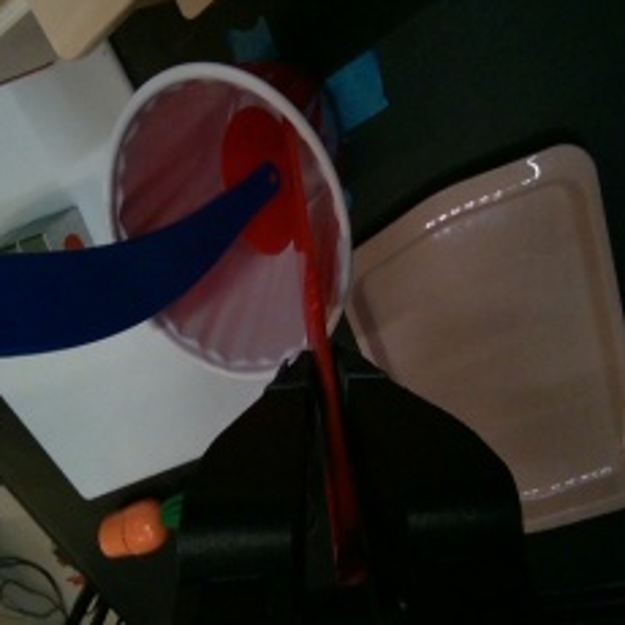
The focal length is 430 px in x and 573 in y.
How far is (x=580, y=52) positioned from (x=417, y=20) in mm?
82

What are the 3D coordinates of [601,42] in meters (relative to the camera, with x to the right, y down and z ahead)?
(0.143, -0.100, 0.212)

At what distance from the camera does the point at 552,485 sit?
334mm

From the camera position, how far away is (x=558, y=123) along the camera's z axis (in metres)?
0.230

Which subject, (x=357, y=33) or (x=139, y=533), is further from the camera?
(x=139, y=533)

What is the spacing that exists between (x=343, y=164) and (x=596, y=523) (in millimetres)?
302

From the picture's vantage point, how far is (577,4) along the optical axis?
20.7cm

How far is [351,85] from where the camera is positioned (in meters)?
0.240

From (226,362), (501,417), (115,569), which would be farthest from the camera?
(115,569)

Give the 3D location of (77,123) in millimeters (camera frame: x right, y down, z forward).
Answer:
(-155, -93, 277)

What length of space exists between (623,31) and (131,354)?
0.359 metres

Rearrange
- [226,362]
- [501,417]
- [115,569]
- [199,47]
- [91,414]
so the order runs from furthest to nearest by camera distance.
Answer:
[115,569]
[91,414]
[501,417]
[199,47]
[226,362]

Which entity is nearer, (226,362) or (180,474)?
(226,362)

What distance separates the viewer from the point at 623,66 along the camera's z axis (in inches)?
8.46

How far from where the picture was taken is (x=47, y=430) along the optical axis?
41.8 cm

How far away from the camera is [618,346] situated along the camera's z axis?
0.269m

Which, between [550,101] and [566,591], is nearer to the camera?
[550,101]

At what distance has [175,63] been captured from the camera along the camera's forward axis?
25.3 centimetres

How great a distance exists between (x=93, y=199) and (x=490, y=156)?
0.862 feet

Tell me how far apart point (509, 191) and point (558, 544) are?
9.98 inches

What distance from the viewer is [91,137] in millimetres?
279

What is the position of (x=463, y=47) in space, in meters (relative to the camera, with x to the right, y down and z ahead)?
(0.078, -0.103, 0.223)

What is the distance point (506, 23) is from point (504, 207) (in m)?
0.074
